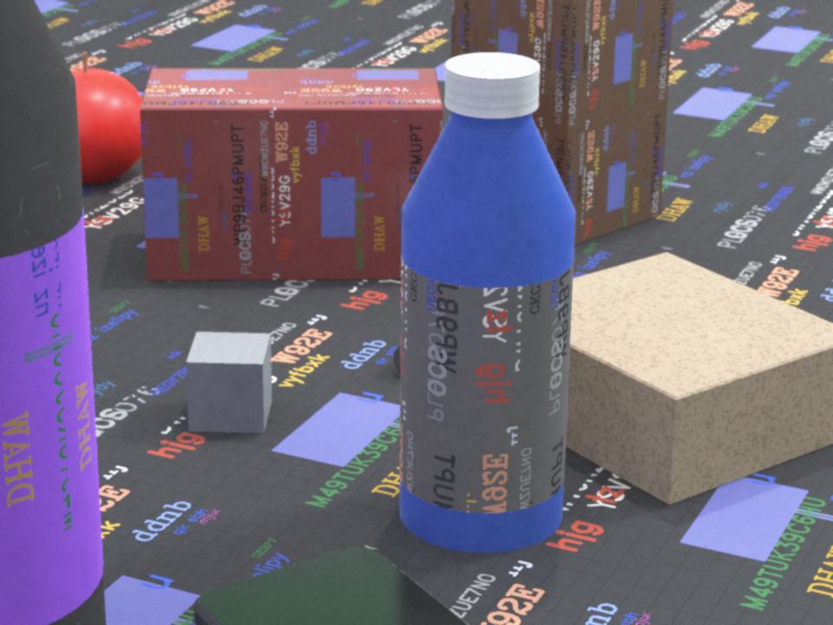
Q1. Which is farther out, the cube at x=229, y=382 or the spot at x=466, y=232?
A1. the cube at x=229, y=382

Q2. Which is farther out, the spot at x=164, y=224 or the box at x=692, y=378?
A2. the spot at x=164, y=224

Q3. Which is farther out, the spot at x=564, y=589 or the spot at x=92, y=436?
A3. the spot at x=564, y=589

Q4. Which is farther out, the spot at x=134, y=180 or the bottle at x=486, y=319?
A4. the spot at x=134, y=180

